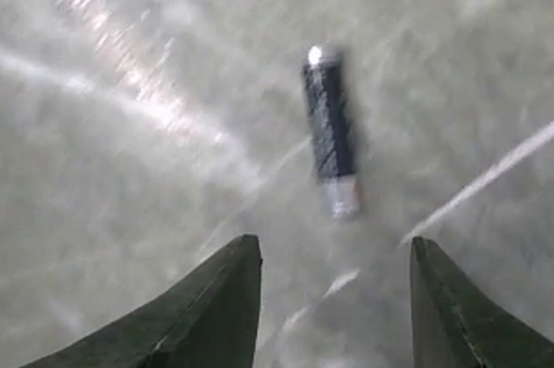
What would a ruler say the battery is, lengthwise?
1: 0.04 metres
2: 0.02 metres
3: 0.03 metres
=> 1
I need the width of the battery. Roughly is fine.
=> 0.01 metres
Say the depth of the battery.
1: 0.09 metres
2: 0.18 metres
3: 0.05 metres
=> 2
